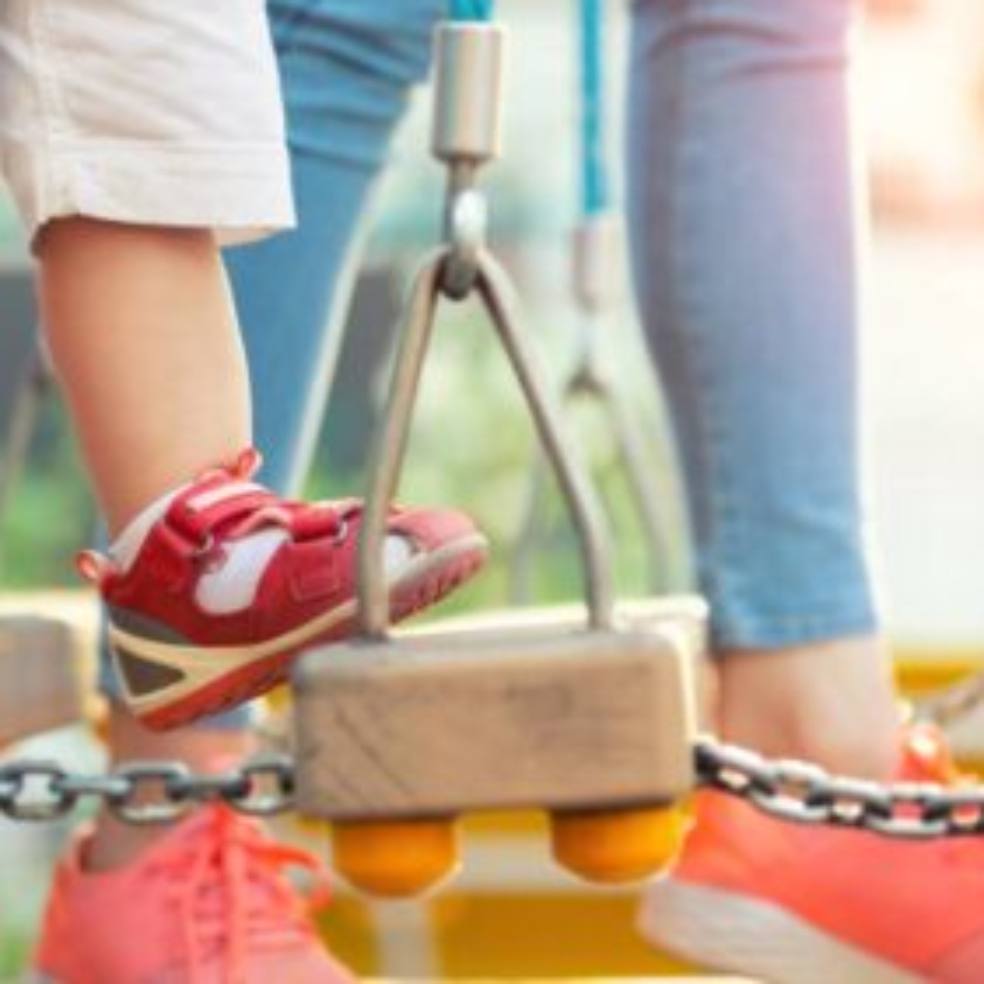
farther one between the spot at 751,327 and the wooden plank near 492,723: spot at 751,327
camera proximity the spot at 187,502 vs the spot at 772,26: spot at 187,502
the spot at 208,106 z-depth (m): 1.96
point-to-point distance the spot at 187,502–the wooden plank near 492,723 (m): 0.26
